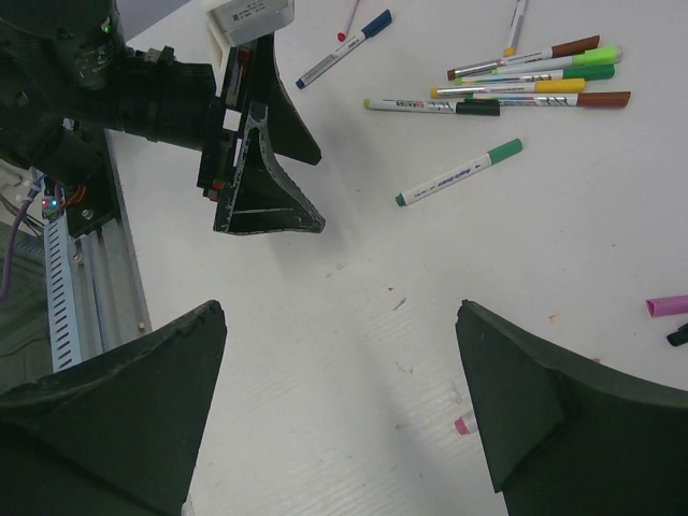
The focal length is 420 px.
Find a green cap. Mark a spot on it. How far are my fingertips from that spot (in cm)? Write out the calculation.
Where the fingertips would meet: pixel (341, 310), depth ≈ 14.9 cm
Green cap: pixel (505, 151), depth ≈ 37.7 cm
Forward = object depth − fingertip depth = 37.7 − 14.9 = 22.8 cm
Right of the fingertips ≈ 14.6 cm
Down from the fingertips ≈ -11.7 cm
Distance = √(forward² + right² + down²) = √(22.8² + 14.6² + (-11.7)²) = 29.5 cm
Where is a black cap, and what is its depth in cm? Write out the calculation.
Location: (488, 108)
Edge pixels: (456, 107), (499, 107)
Apparent span = 499 − 456 = 43 px
Actual span ≈ 4.0 cm
Distance from the camera = focal length × actual span ÷ apparent span = 420 × 4.0 ÷ 43 = 39.1 cm
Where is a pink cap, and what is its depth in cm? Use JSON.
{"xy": [660, 306], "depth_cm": 29.1}
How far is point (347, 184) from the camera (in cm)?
42.4
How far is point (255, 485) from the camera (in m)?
0.336
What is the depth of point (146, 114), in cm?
27.7
